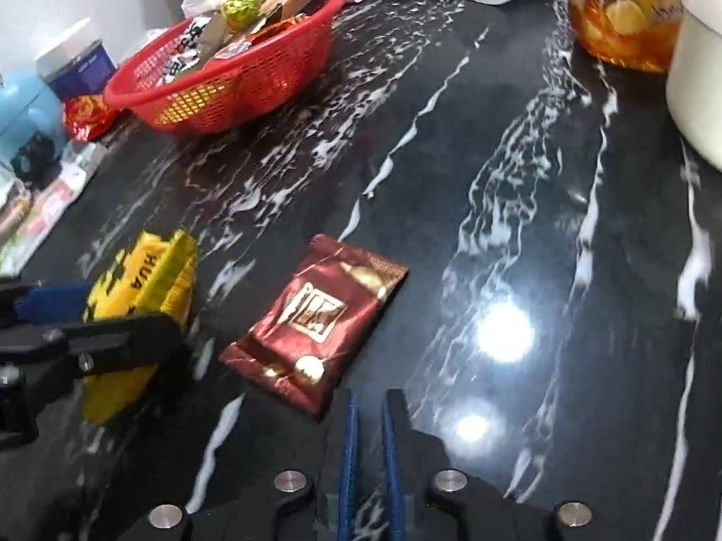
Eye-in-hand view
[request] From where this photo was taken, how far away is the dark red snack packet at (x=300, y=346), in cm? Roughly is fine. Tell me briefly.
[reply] The camera is 14cm from the dark red snack packet at (x=300, y=346).
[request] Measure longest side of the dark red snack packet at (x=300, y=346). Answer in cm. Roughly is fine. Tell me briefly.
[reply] Somewhere around 6cm.
